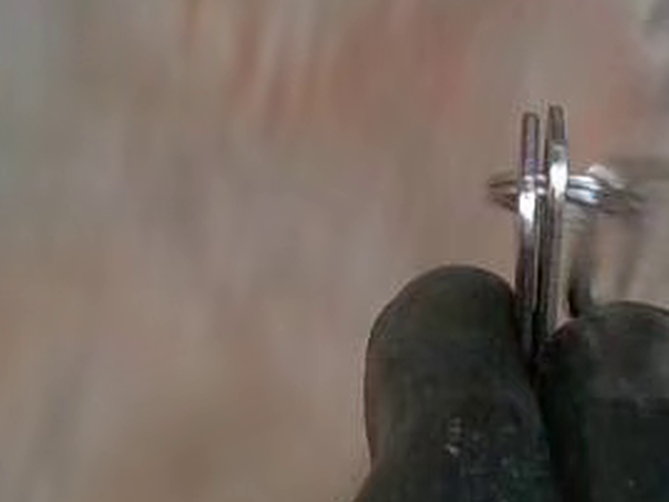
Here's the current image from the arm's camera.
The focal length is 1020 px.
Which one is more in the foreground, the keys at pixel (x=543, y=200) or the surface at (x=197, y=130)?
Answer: Of the keys at pixel (x=543, y=200) and the surface at (x=197, y=130), the shallower in depth is the keys at pixel (x=543, y=200).
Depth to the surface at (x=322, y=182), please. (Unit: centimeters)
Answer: The surface at (x=322, y=182) is at a depth of 34 centimeters.
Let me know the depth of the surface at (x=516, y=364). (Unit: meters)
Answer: From the viewpoint of this photo, the surface at (x=516, y=364) is 0.08 meters away.
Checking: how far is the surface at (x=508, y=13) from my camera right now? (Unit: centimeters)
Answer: Looking through the camera, the surface at (x=508, y=13) is about 50 centimeters away.
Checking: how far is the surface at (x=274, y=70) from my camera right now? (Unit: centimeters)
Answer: Seen from the camera, the surface at (x=274, y=70) lies at a depth of 33 centimeters.
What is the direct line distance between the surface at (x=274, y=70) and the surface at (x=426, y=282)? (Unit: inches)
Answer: The distance separating the surface at (x=274, y=70) and the surface at (x=426, y=282) is roughly 9 inches.
